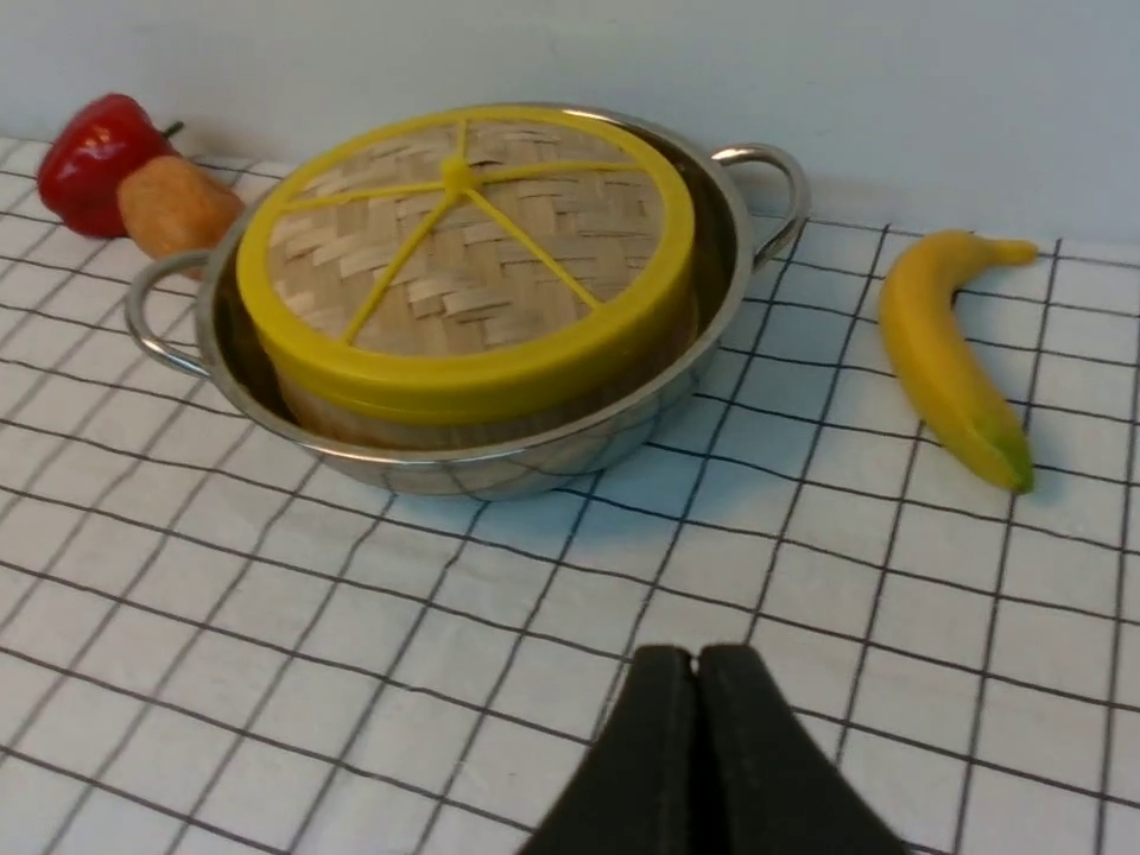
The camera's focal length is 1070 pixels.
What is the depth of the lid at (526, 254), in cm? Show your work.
Physical span ~ 21.4 cm
Endpoints: (247, 307), (693, 224)
Span in the image = sqrt((693 - 247)**2 + (307 - 224)**2) = 454 px
Depth = focal length * physical span / span in the image = 1070 * 21.4 / 454 = 50.4 cm
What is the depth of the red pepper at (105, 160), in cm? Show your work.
Physical span ~ 9.0 cm
Endpoints: (66, 226), (139, 105)
Span in the image = sqrt((139 - 66)**2 + (226 - 105)**2) = 141 px
Depth = focal length * physical span / span in the image = 1070 * 9.0 / 141 = 68.3 cm
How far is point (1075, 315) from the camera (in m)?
0.574
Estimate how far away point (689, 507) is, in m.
0.515
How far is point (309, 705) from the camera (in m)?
0.468
